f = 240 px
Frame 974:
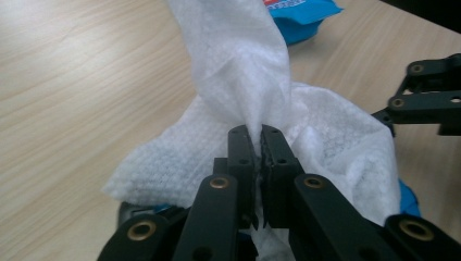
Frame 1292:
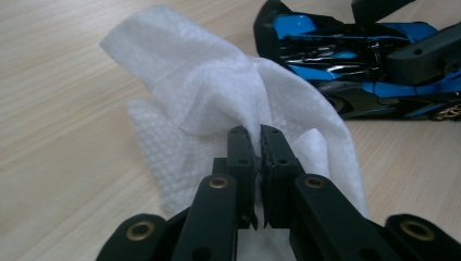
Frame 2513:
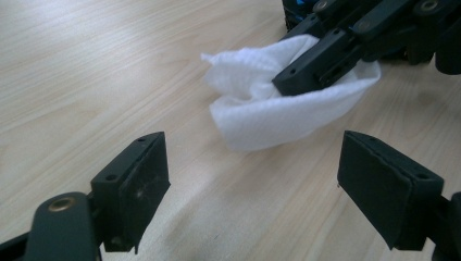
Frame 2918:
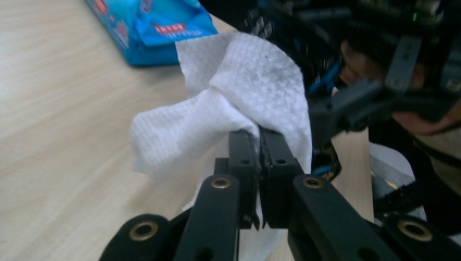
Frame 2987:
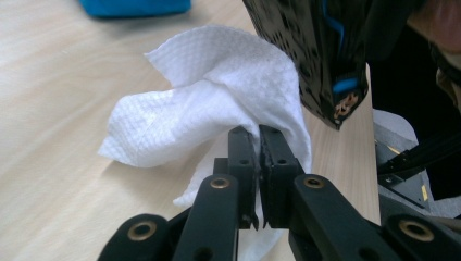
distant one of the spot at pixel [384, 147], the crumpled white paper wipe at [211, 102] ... The spot at pixel [384, 147]
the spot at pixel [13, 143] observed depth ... 0.13 metres
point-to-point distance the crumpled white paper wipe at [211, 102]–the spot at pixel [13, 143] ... 0.12 metres
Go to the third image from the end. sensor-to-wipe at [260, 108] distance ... 0.11 metres
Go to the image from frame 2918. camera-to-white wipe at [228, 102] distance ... 0.10 metres
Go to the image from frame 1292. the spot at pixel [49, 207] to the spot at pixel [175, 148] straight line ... 0.06 metres
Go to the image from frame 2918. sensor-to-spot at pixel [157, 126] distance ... 0.12 metres
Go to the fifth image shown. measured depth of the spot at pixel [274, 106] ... 0.09 metres
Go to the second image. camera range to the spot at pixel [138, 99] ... 0.13 metres
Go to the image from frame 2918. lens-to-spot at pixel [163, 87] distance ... 0.25 metres
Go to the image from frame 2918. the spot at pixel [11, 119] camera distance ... 0.17 metres
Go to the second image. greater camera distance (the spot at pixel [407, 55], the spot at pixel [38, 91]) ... The spot at pixel [38, 91]
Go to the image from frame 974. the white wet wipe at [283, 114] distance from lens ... 0.11 metres
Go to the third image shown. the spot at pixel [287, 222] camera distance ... 0.13 metres
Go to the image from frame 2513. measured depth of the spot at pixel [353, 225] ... 0.13 metres
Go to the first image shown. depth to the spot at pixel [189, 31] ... 0.12 metres
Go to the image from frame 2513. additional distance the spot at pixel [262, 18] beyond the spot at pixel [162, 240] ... 0.13 metres
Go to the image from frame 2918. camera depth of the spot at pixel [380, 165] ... 1.53 metres
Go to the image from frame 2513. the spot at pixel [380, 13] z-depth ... 0.11 metres
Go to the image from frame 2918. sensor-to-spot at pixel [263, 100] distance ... 0.09 metres
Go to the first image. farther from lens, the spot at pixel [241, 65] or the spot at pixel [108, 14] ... The spot at pixel [108, 14]
